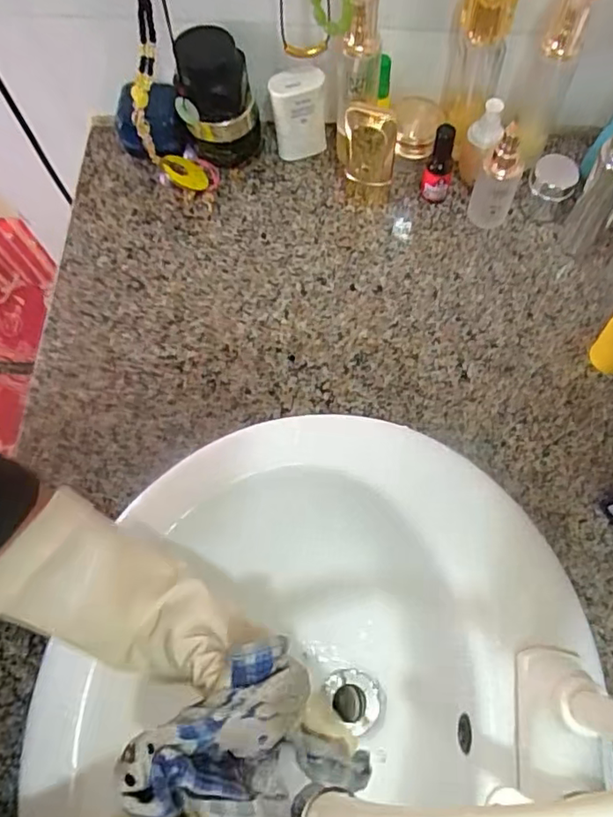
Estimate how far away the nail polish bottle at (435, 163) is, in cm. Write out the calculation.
Endpoints: (447, 123), (431, 203)
Physical size ≈ 8.6 cm
Apparent size = √((447 − 431)² + (203 − 123)²) = 82 px
Focal length ≈ 580 px
Distance = focal length × physical size / apparent size = 580 × 8.6 / 82 = 60.8 cm
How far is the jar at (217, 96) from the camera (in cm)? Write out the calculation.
Endpoints: (195, 25), (232, 168)
Physical size ≈ 15.3 cm
Apparent size = √((232 − 195)² + (168 − 25)²) = 148 px
Distance = focal length × physical size / apparent size = 580 × 15.3 / 148 = 60.0 cm
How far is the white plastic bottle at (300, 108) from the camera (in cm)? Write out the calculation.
Endpoints: (294, 68), (309, 158)
Physical size ≈ 9.8 cm
Apparent size = √((309 − 294)² + (158 − 68)²) = 91 px
Distance = focal length × physical size / apparent size = 580 × 9.8 / 91 = 62.5 cm
